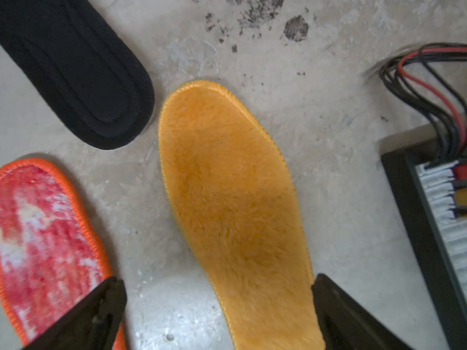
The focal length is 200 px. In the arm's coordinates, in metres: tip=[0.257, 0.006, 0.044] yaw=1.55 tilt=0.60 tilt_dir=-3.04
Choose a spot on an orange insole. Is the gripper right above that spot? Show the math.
Orange insole: at (230, 191)
Going straight down, the gripper lands at: (219, 266)
Offset right in the image ≈ 0.007 m
Offset up in the image ≈ 0.045 m
Image right, in the arm's axes = (cos(yaw), sin(yaw)) = (cos(1.55), sin(1.55)) = (0.021, 1.000)
Image up, in the arm's axes = (-sin(yaw), cos(yaw)) = (-1.000, 0.021)
Move = offset right · image right + offset up · image up = 0.007 · (0.021, 1.000) + 0.045 · (-1.000, 0.021) = (-0.045, 0.008) m
Target = tip + move = (0.257, 0.006) + (-0.045, 0.008) = (0.212, 0.014) m
Length of the move = √((-0.045)² + 0.008²) = 0.046 m
Lined up (within 0.02 m)? 0.046 ≥ 0.02, so no
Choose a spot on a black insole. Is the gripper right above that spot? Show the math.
Black insole: at (85, 71)
Going straight down, the gripper lands at: (219, 266)
Offset right in the image ≈ -0.098 m
Offset up in the image ≈ 0.124 m
Image right, in the arm's axes = (cos(yaw), sin(yaw)) = (cos(1.55), sin(1.55)) = (0.021, 1.000)
Image up, in the arm's axes = (-sin(yaw), cos(yaw)) = (-1.000, 0.021)
Move = offset right · image right + offset up · image up = -0.098 · (0.021, 1.000) + 0.124 · (-1.000, 0.021) = (-0.126, -0.095) m
Target = tip + move = (0.257, 0.006) + (-0.126, -0.095) = (0.131, -0.089) m
Length of the move = √((-0.126)² + (-0.095)²) = 0.158 m
Lined up (within 0.02 m)? 0.158 ≥ 0.02, so no
